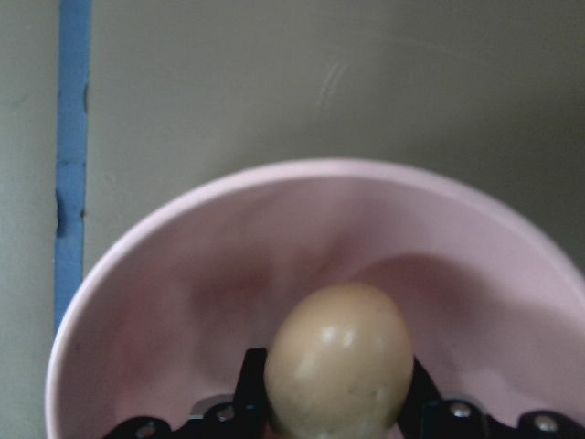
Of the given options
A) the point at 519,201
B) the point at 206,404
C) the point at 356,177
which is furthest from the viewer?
the point at 519,201

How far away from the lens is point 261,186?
0.087 m

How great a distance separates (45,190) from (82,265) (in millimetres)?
29

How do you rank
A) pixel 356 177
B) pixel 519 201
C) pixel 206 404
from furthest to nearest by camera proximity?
pixel 519 201, pixel 206 404, pixel 356 177

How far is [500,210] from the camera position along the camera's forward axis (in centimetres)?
8.6

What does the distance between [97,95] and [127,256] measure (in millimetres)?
71

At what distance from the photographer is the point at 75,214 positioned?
146 mm

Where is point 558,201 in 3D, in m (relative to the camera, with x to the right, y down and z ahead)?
(0.086, -0.006, 0.139)

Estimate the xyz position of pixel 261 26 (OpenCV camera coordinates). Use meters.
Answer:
(-0.011, -0.059, 0.129)

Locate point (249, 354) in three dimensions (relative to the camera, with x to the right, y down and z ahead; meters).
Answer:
(-0.017, 0.048, 0.151)

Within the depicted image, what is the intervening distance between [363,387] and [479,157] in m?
0.080

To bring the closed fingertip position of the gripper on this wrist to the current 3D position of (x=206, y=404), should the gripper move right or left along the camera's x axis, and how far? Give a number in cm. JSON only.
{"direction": "left", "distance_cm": 3.7}

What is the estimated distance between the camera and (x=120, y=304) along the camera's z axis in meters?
0.107

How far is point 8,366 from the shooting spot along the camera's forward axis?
0.529 feet

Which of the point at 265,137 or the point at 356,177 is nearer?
the point at 356,177

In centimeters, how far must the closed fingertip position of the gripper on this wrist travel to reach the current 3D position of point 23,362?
11.6

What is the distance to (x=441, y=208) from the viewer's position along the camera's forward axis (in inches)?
3.63

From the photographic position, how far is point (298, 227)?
0.126m

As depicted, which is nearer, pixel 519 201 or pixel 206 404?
pixel 206 404

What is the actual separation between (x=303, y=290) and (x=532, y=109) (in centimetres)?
9.4

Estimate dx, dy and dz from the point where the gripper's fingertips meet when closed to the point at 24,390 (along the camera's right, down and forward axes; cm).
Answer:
(-11.8, 0.9, 0.3)

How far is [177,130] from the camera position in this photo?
13.7cm

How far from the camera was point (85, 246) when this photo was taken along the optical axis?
0.149 m

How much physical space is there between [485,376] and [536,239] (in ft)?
0.206

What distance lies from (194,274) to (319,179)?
59 millimetres
